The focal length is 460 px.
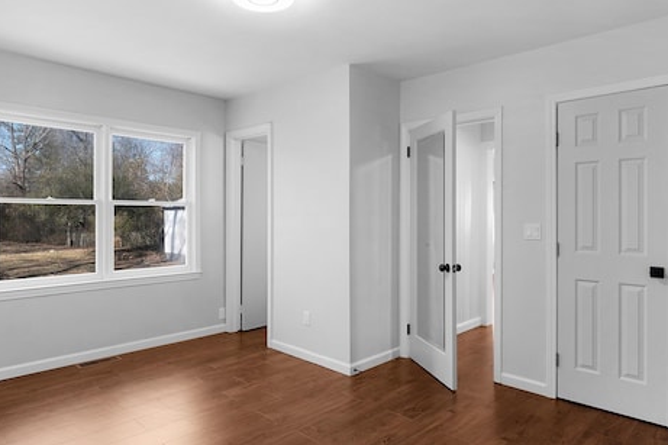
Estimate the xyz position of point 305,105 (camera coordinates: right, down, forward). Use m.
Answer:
(-0.28, -1.10, 4.22)

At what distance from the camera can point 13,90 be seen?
3.60 m

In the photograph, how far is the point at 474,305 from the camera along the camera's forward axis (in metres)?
5.55

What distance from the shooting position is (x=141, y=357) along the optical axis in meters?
4.23

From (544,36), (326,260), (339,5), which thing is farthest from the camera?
(326,260)

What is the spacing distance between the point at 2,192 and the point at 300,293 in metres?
2.67

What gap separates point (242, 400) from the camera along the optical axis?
3.29m

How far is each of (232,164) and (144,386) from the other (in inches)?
99.2

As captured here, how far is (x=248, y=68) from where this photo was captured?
3.96 meters

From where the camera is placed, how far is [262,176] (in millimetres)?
5415

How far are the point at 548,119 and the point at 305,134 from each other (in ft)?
6.66

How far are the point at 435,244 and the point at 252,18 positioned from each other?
2.31m

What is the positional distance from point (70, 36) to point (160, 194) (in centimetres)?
185

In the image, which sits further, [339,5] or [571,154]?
[571,154]

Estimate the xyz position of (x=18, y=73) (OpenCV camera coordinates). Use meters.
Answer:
(-2.59, -1.23, 3.62)

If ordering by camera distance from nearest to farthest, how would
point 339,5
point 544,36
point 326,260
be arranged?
1. point 339,5
2. point 544,36
3. point 326,260

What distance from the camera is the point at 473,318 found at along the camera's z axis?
18.1 feet

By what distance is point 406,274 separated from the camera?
4332mm

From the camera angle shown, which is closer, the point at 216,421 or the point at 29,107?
the point at 216,421

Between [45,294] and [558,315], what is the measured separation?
4130 mm

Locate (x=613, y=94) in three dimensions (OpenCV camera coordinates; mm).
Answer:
(1899, -871, 3149)

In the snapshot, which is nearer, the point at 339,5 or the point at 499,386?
the point at 339,5

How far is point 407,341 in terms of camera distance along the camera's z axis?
4.33m
